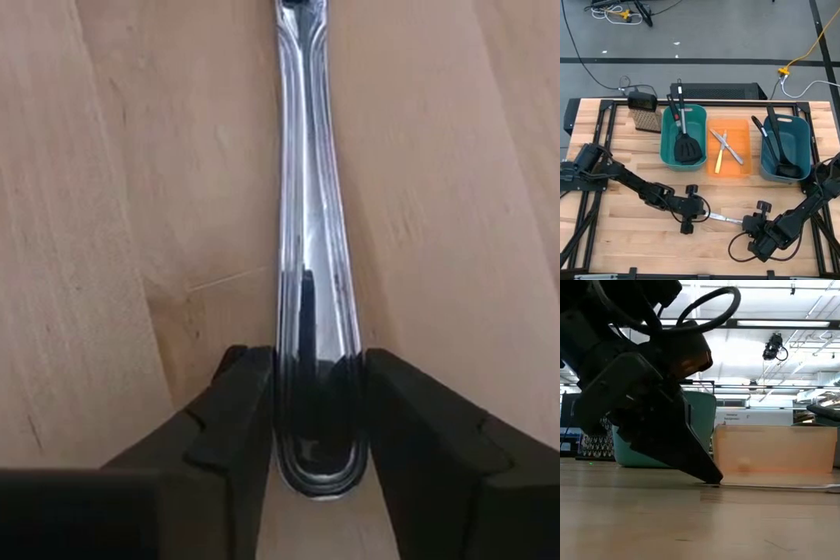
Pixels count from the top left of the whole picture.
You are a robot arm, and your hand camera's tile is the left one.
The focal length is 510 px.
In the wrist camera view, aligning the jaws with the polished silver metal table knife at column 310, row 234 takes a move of 0 centimetres to the left and 3 centimetres up.
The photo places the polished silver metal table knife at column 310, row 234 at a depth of 10 centimetres.
